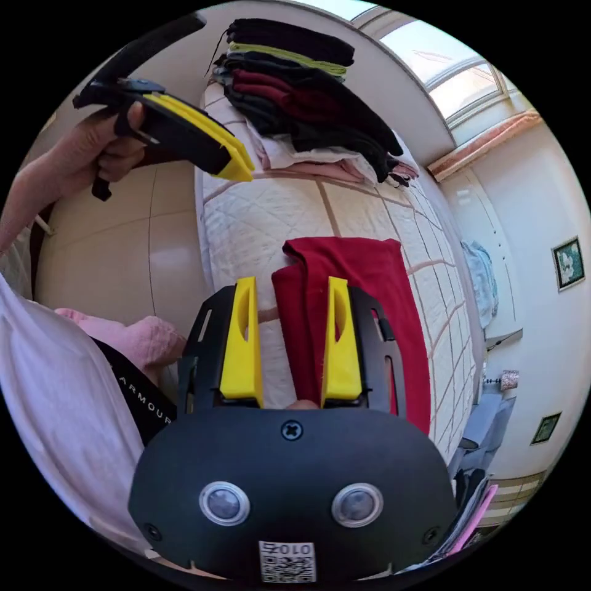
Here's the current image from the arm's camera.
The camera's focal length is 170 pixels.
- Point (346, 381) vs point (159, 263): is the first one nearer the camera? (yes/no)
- yes
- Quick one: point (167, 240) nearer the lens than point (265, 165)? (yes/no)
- no
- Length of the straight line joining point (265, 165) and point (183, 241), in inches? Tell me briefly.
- Close to 26.1 inches.
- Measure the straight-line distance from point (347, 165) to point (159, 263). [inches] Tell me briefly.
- I get 31.2 inches.
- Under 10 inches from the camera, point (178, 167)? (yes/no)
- no
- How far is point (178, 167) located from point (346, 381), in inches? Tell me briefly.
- Roughly 50.1 inches.
